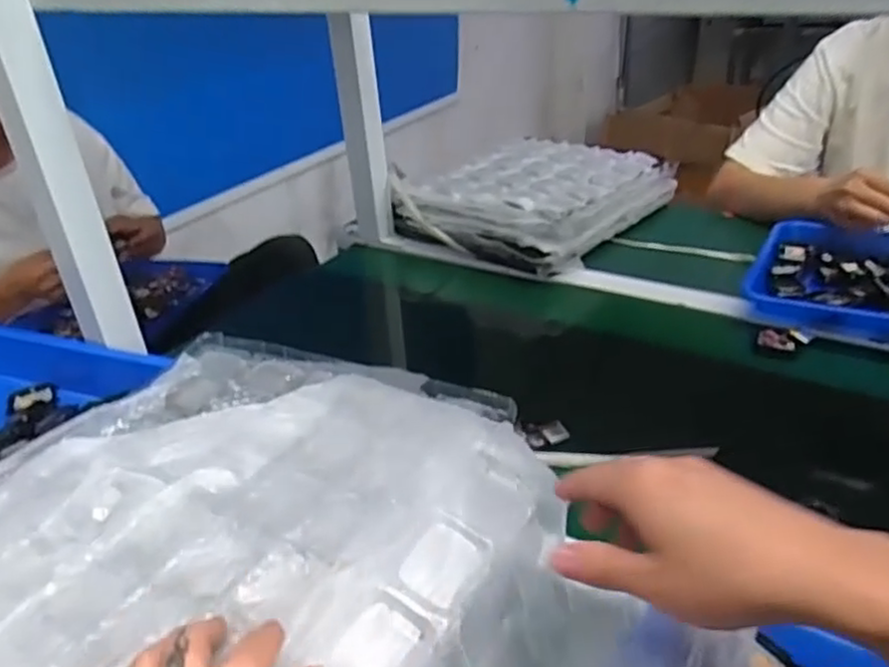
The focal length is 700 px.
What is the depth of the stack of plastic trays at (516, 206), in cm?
102.3
